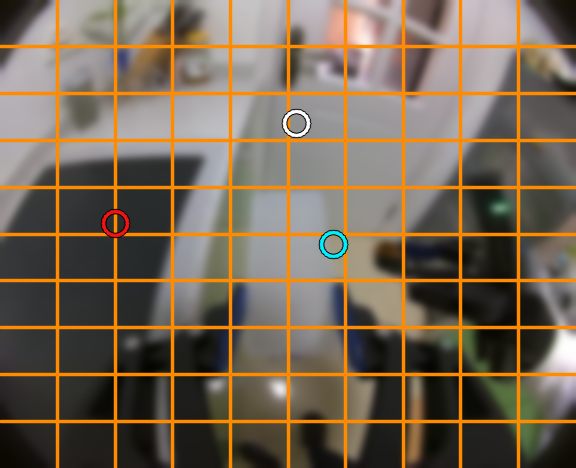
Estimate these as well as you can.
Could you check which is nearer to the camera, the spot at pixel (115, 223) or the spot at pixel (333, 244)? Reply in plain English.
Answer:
Of the two, the spot at pixel (115, 223) and the spot at pixel (333, 244), the one nearest the camera is the spot at pixel (115, 223).
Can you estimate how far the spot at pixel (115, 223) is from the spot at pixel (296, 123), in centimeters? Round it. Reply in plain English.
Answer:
The actual distance between the spot at pixel (296, 123) and the spot at pixel (115, 223) is close to 72 cm.
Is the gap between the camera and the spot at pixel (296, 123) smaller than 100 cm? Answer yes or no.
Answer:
Yes.
